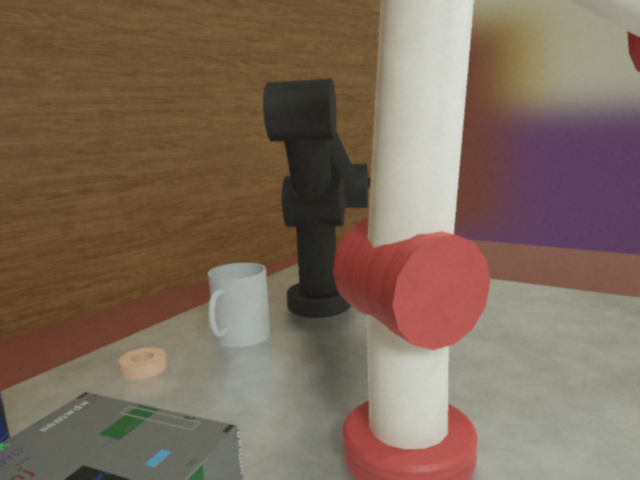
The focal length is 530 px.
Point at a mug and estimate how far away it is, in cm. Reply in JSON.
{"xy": [238, 304], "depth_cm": 81.5}
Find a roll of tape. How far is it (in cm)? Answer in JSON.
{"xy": [143, 369], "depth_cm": 73.9}
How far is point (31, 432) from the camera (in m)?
0.52
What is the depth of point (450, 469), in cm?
48.2
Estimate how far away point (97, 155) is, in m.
3.44
